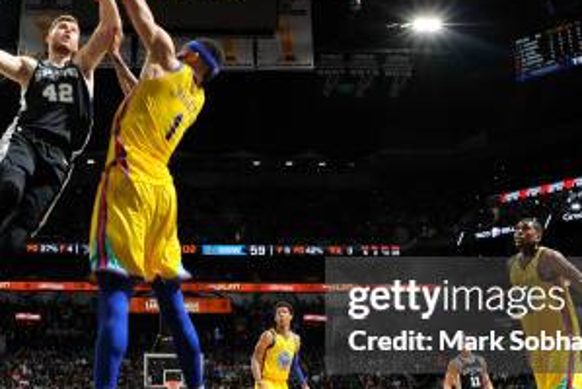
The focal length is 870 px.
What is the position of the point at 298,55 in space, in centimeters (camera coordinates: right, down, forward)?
(13, -250, 1557)

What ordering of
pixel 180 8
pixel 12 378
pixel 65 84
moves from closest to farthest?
pixel 65 84
pixel 180 8
pixel 12 378

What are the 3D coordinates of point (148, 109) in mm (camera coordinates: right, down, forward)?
(-807, -481, 4857)

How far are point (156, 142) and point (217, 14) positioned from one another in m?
6.80

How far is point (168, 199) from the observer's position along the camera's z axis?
488cm

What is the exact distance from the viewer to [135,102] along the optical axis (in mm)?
4834

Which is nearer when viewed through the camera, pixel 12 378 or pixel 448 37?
pixel 448 37

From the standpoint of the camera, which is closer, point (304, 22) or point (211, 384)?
point (304, 22)

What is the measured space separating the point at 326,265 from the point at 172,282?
27.1m

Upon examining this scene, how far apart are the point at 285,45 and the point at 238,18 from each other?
416 centimetres

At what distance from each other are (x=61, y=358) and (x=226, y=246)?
22.9ft

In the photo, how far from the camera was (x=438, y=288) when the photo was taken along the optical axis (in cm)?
3127

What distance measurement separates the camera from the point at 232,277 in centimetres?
3226

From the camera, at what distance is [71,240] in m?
30.5

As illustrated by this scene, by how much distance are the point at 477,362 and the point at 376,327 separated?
21189 mm

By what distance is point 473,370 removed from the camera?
12236 mm

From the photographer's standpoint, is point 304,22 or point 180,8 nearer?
point 180,8

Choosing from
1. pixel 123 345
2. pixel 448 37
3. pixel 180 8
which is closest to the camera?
pixel 123 345

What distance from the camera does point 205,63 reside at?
202 inches

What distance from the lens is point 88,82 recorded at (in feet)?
18.3

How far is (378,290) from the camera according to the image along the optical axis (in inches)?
1212

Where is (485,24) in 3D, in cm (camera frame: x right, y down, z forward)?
(433, -382, 1981)

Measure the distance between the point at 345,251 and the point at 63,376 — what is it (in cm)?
1066
